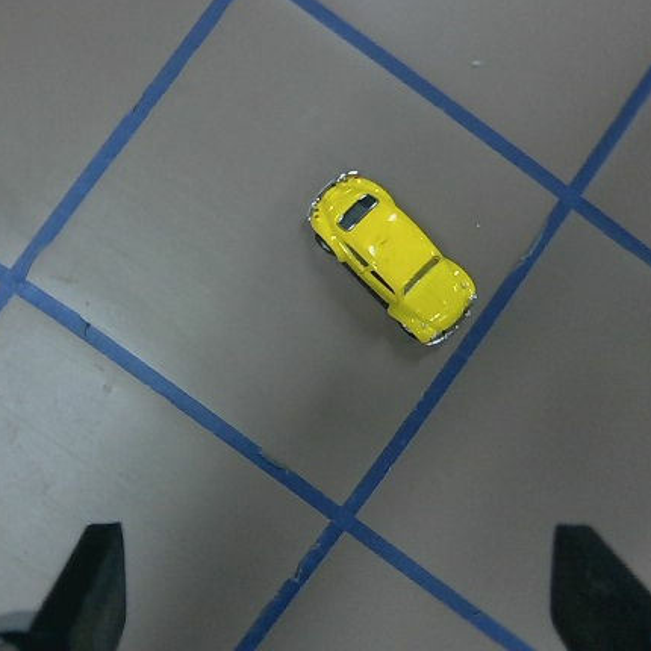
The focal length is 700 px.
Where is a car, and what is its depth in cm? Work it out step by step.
Pixel: (359, 226)
Endpoints: (323, 189), (457, 323)
Size in pixels = √((457 − 323)² + (323 − 189)²) = 190 px
Real size ≈ 11.1 cm
Depth = focal length × real size / size in pixels = 700 × 11.1 / 190 = 40.9 cm
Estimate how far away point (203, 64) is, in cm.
42.4
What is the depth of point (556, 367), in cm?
43.5
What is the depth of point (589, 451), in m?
0.435
